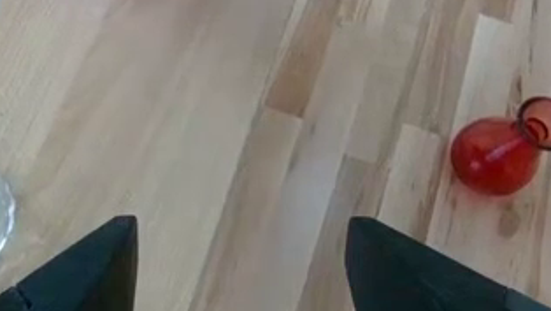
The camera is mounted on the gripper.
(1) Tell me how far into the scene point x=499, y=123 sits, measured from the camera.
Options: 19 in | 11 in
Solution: 19 in
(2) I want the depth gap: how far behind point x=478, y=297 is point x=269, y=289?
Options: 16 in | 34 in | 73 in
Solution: 16 in
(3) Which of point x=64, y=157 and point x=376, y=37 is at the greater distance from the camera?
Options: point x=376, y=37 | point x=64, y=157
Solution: point x=376, y=37
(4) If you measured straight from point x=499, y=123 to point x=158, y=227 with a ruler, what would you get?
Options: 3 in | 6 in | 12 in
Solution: 12 in
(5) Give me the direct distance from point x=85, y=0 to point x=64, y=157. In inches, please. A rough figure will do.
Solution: 5 in
